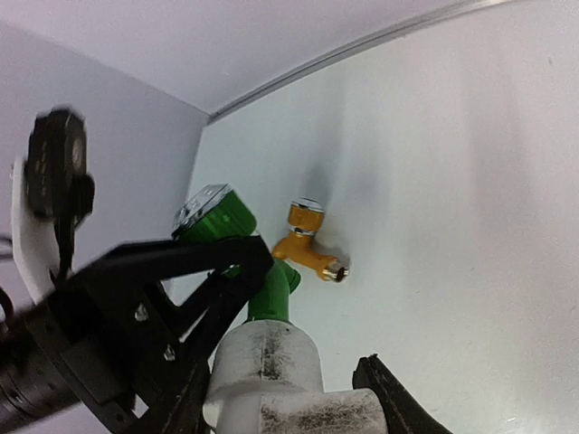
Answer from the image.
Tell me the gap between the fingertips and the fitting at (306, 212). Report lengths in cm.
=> 25 cm
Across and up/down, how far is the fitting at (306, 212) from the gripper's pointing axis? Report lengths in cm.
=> Right by 2 cm; down by 6 cm
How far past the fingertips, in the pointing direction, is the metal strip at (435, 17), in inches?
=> 13 in
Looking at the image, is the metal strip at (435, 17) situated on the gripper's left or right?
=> Right
